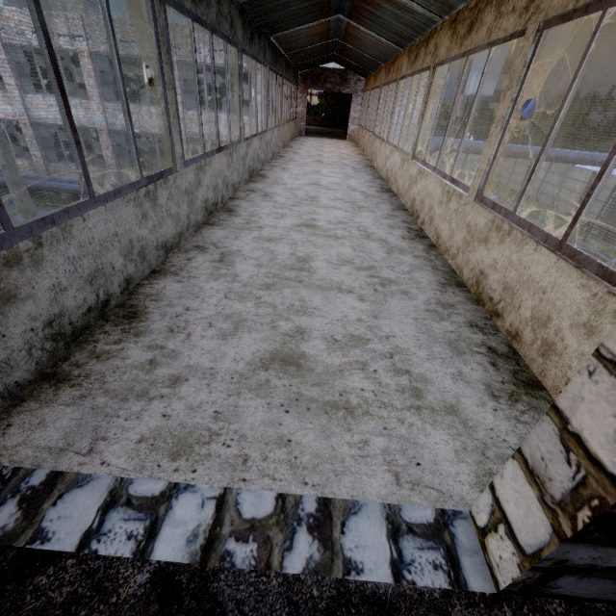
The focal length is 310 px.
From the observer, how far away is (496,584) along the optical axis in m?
1.24

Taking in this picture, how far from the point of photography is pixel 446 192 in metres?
4.34

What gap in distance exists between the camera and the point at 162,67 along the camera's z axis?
3014 millimetres

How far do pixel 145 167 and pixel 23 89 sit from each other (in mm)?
7304

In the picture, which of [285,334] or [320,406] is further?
[285,334]

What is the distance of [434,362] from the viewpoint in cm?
237

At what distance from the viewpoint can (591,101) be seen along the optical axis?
28.8 meters

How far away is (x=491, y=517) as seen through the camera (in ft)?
4.30

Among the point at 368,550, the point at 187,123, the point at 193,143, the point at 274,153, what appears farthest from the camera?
the point at 193,143

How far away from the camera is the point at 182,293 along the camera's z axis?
2891 millimetres

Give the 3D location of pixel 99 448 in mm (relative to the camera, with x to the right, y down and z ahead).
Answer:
(-1082, 727, 1600)

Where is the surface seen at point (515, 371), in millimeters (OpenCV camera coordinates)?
(1594, 485, 2367)

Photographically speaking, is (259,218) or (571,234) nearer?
(571,234)

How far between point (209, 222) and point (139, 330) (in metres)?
2.57

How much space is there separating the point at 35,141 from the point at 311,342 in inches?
975

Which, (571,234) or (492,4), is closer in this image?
(571,234)

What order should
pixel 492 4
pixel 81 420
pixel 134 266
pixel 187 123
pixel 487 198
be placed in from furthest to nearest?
pixel 187 123 > pixel 492 4 > pixel 487 198 > pixel 134 266 > pixel 81 420

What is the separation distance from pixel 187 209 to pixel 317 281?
6.58 ft

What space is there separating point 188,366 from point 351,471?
126 cm

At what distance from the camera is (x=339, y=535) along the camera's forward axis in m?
1.35

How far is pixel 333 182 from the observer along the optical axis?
302 inches

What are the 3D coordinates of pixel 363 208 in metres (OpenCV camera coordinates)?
(1.06, -1.90, 5.89)

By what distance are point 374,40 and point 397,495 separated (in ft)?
35.1
